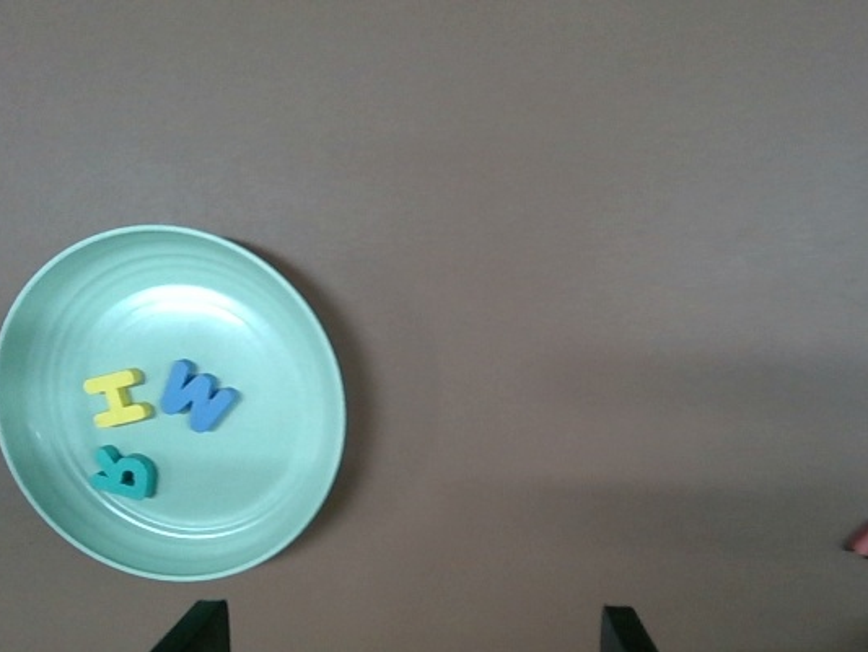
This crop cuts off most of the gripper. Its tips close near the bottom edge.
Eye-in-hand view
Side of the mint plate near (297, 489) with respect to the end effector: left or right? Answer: Left
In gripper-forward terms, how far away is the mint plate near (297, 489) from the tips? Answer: 20.0 centimetres
